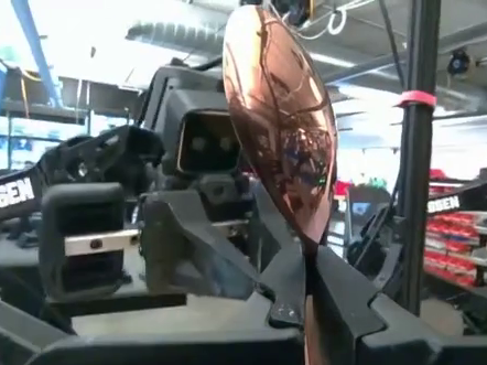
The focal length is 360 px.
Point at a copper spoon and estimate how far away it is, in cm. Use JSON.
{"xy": [284, 121], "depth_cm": 9.4}
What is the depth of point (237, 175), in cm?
24.8
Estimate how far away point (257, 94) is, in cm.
9.2
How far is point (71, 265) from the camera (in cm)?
19.7
